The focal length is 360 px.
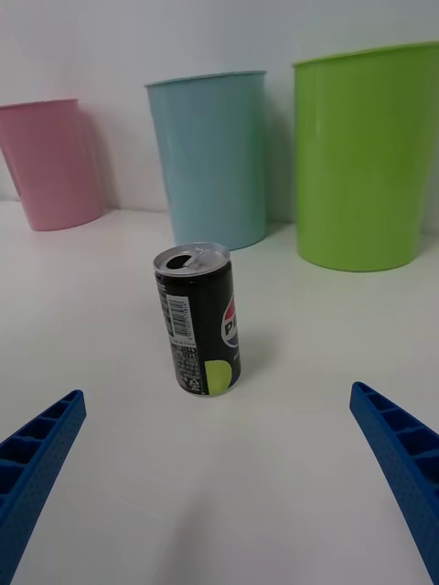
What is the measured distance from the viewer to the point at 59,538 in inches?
7.41

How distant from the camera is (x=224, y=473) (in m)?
0.212

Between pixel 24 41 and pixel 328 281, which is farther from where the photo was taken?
pixel 24 41

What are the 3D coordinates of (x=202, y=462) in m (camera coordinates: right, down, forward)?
(-0.008, 0.103, 0.221)

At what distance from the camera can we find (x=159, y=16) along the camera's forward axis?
1.807 ft

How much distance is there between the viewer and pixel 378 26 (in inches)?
16.73

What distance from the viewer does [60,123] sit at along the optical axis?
639 millimetres

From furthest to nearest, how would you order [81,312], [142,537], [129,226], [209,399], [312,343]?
[129,226] → [81,312] → [312,343] → [209,399] → [142,537]

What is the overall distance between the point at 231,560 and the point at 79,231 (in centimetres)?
63.1

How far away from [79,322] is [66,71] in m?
0.570

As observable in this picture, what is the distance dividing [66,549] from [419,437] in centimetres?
18.1

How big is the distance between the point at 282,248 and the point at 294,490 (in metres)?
0.366

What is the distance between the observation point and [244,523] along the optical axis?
0.611ft

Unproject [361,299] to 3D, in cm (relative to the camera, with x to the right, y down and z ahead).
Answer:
(15.1, 0.4, 37.1)

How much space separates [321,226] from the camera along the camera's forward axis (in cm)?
42.1

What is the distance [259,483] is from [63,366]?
20.2 centimetres

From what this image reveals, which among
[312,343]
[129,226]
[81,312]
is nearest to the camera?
[312,343]

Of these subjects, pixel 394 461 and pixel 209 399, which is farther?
pixel 209 399

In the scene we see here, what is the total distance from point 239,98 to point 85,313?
1.035ft

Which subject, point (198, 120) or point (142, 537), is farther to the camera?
point (198, 120)

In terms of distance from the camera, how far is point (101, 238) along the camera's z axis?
63.6cm

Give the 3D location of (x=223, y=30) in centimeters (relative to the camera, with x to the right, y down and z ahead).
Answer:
(1.1, -38.3, 51.4)

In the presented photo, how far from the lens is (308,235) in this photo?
443 mm
